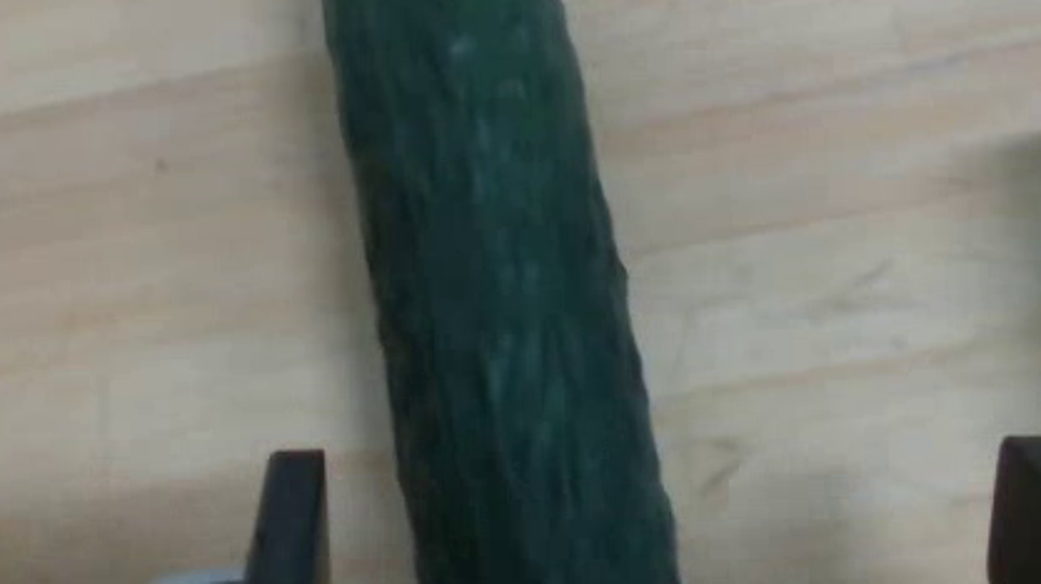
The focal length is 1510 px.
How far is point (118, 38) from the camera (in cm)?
26.0
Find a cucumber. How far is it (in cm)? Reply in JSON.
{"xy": [498, 293], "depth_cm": 20.0}
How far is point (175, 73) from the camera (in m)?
0.257
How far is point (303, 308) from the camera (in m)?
0.241
